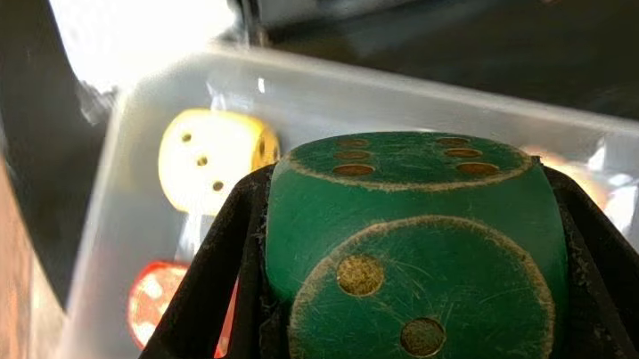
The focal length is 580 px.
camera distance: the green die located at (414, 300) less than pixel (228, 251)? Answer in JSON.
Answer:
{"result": true}
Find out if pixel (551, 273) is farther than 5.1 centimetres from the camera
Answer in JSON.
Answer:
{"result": true}
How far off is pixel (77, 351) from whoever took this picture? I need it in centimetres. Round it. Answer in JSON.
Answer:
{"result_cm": 30}
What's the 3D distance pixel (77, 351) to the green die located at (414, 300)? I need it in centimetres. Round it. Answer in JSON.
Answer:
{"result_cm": 27}
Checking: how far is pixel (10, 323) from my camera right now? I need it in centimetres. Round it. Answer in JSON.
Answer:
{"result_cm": 89}
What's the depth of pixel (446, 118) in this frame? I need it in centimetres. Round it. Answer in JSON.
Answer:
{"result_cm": 29}
